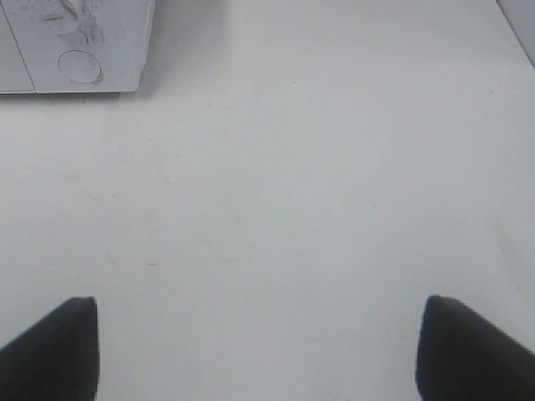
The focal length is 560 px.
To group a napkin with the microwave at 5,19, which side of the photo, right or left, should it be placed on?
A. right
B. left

B

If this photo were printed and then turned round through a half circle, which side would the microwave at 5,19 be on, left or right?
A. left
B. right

B

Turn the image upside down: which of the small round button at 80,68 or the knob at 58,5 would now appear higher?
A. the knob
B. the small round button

B

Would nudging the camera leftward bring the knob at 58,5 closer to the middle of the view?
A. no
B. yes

B

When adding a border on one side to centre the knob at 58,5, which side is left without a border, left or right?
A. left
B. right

B

